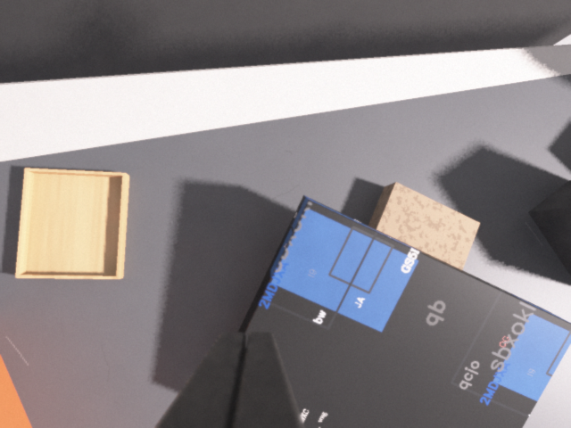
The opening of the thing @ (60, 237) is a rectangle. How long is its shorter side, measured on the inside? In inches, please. 2.1 in
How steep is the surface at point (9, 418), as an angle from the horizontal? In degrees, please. 90 deg
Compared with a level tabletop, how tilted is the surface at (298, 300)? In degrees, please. 14 deg
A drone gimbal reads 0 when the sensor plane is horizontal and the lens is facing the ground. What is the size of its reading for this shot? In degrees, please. 10 deg
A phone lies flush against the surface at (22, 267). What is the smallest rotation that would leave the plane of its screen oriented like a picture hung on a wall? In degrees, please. 6 deg
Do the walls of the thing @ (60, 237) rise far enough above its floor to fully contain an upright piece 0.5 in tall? no
